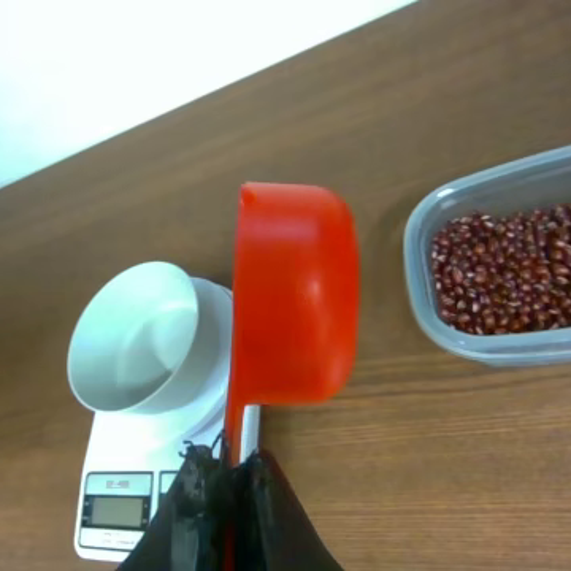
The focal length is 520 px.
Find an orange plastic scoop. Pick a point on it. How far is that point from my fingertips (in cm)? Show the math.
Where the fingertips would meet: pixel (238, 473), depth ≈ 9.5 cm
Orange plastic scoop: pixel (295, 259), depth ≈ 9.5 cm
Forward = object depth − fingertip depth = 9.5 − 9.5 = 0.0 cm
Right of the fingertips ≈ 1.0 cm
Down from the fingertips ≈ -4.0 cm
Total distance = √(forward² + right² + down²) = √(0.0² + 1.0² + (-4.0)²) = 4.1 cm
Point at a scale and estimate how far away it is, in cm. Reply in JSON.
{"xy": [137, 441], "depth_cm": 40.3}
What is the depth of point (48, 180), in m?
0.744
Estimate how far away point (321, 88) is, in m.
0.545
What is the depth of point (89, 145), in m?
0.733
